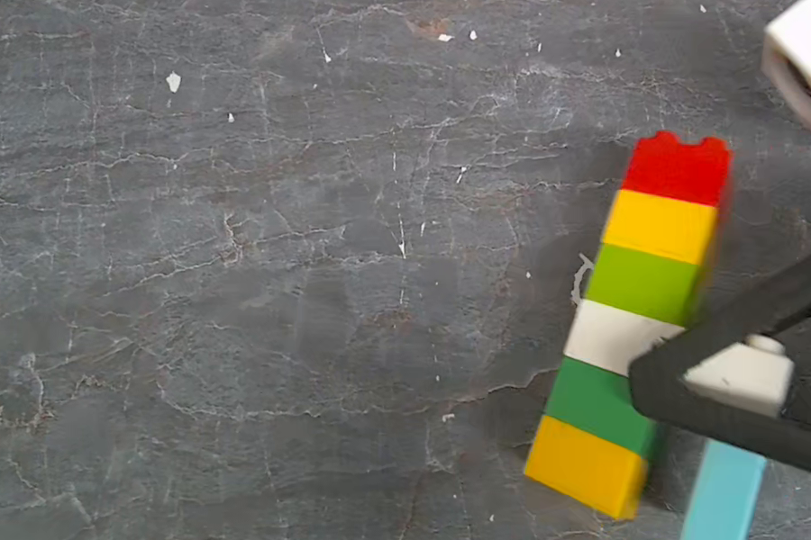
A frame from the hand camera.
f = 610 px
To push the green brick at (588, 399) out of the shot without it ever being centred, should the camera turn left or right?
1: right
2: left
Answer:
2
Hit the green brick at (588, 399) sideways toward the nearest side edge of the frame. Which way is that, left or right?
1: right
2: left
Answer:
1
